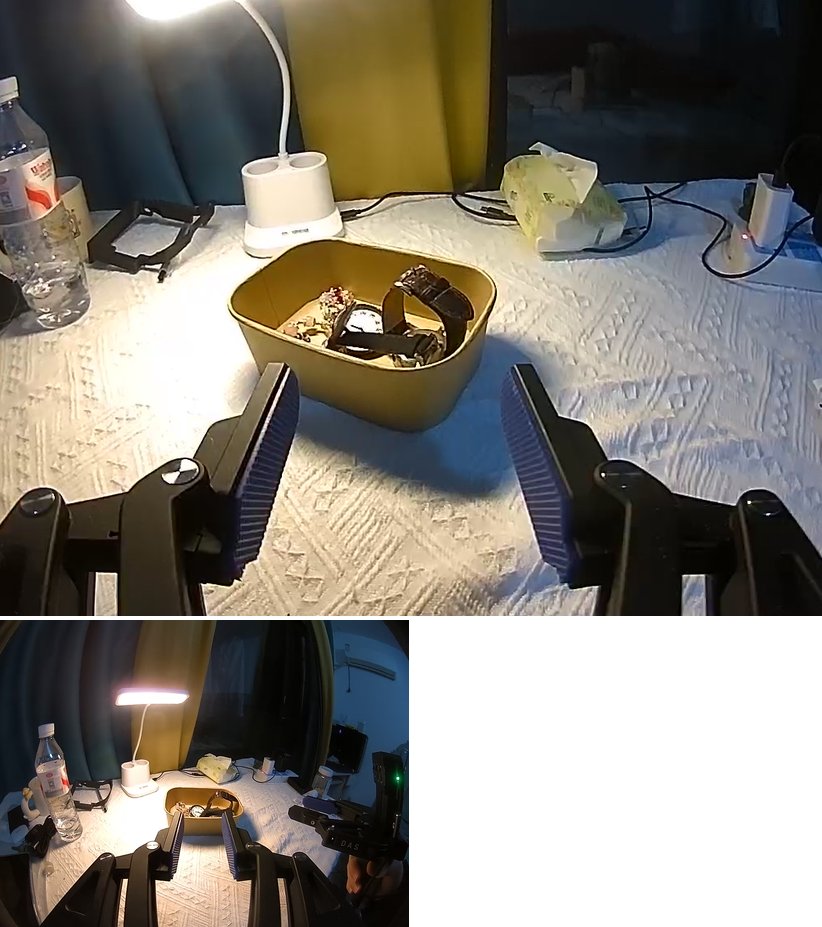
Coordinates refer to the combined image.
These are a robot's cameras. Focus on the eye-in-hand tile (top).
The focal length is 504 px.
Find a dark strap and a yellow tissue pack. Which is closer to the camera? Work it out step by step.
Dark strap: at (434, 295), depth ≈ 28.6 cm
Yellow tissue pack: at (559, 201), depth ≈ 42.5 cm
Comparison: 28.6 < 42.5
Answer: dark strap
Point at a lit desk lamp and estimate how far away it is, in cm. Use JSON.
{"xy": [290, 201], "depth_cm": 50.3}
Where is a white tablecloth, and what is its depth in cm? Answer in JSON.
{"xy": [649, 331], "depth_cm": 33.7}
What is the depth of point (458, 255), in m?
0.460
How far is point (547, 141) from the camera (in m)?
0.595
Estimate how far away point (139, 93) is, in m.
0.513
